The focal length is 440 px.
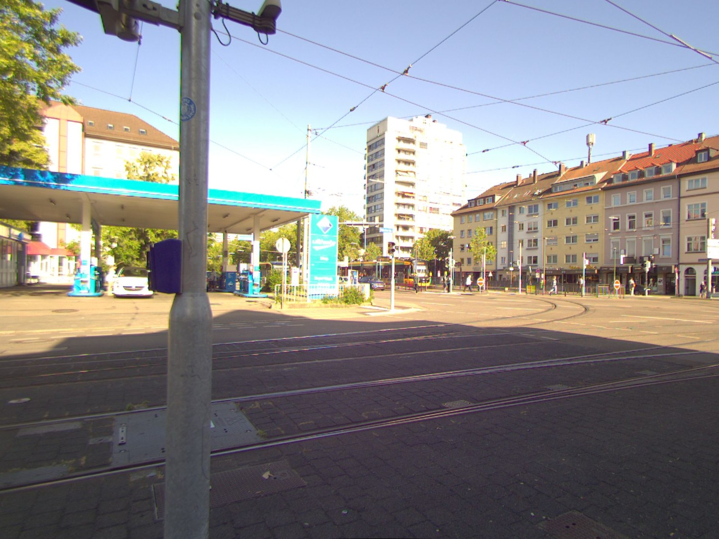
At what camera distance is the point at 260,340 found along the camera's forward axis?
347 inches

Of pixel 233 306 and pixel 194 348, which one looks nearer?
pixel 194 348

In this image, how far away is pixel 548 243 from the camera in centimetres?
6982

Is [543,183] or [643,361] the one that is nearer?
[643,361]

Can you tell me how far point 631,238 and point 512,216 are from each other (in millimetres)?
21511

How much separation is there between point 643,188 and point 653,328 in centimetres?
5550

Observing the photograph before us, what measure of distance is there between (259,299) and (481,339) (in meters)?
14.0

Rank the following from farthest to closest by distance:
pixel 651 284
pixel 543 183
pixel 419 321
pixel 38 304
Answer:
1. pixel 543 183
2. pixel 651 284
3. pixel 38 304
4. pixel 419 321

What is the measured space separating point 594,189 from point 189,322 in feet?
212

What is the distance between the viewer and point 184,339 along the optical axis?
891 cm

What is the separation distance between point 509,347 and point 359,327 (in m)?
4.12

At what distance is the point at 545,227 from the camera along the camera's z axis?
231 feet

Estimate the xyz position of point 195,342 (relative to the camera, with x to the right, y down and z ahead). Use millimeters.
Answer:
(-3161, 1360, 8748)

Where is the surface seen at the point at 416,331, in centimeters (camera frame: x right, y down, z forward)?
(136, 143, 1045)

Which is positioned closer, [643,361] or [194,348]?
[643,361]

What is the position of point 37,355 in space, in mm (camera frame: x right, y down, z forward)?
(-5050, 1301, 7258)

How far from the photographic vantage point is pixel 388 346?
813 centimetres

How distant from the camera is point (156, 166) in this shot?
5890cm

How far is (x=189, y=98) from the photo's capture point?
1640mm

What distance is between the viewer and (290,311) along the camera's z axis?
16361 millimetres

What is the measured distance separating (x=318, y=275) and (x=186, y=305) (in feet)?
18.2

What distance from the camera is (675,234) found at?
52.8m

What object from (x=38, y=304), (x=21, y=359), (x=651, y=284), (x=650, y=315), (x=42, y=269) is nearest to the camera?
(x=21, y=359)
